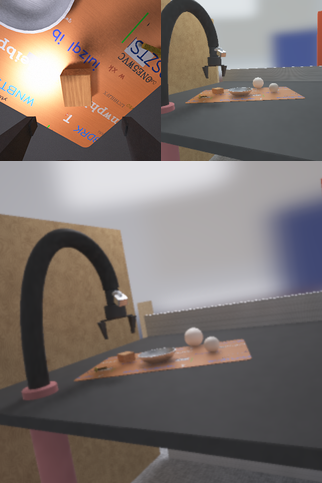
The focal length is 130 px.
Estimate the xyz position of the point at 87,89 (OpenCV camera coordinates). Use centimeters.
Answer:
(1.1, 1.3, 19.3)

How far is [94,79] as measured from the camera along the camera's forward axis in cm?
21.5

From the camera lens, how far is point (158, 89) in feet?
0.710

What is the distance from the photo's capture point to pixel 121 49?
192 millimetres

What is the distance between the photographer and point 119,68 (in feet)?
0.670

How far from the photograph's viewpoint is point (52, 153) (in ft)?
0.989

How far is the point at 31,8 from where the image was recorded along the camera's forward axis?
175 mm

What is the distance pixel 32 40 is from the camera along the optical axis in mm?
197

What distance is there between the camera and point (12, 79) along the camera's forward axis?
0.226 m

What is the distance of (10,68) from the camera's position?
21.8cm

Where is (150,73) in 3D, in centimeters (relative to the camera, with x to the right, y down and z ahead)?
(11.2, -1.2, 20.3)

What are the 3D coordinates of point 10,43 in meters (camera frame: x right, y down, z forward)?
(-0.101, -0.055, 0.200)
